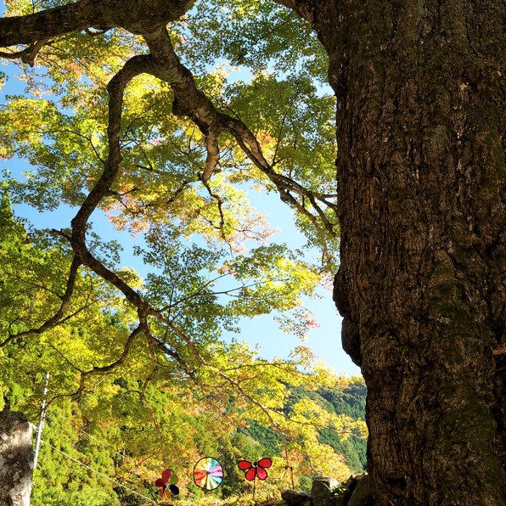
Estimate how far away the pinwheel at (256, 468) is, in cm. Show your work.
Edges: (237, 467), (272, 463)
Physical size ≈ 26.3 cm
Size in the image = √((272 - 237)² + (467 - 463)²) = 35 px
Focal length ≈ 580 px
Distance from the camera = focal length · physical size / size in the image = 580 · 26.3 / 35 = 435.8 cm
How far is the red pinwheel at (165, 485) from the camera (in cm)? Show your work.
Edges: (163, 469), (175, 496)
Physical size ≈ 23.1 cm
Size in the image = √((175 - 163)² + (496 - 469)²) = 30 px
Distance from the camera = focal length · physical size / size in the image = 580 · 23.1 / 30 = 446.6 cm
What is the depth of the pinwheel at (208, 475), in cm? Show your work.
Edges: (208, 456), (208, 490)
Physical size ≈ 27.7 cm
Size in the image = 490 - 456 = 34 px
Distance from the camera = focal length · physical size / size in the image = 580 · 27.7 / 34 = 472.5 cm
